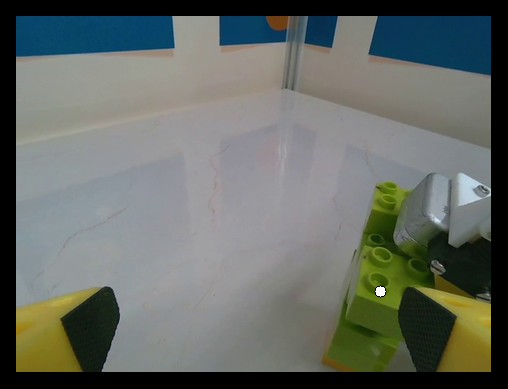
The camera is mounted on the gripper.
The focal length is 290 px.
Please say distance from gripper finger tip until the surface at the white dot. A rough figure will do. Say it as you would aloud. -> seven centimetres
